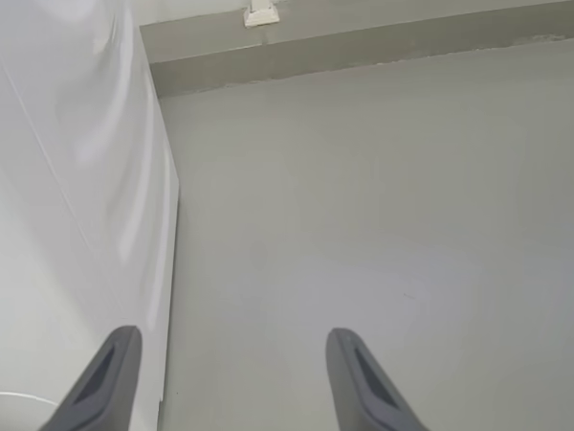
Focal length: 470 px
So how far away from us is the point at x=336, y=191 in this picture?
The camera is 0.739 m from the point at x=336, y=191.

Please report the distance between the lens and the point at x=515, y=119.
About 0.837 m.

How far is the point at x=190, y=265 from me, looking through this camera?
It's 0.643 m away.

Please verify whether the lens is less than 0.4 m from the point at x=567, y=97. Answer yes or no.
No.

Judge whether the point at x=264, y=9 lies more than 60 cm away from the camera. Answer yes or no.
Yes.

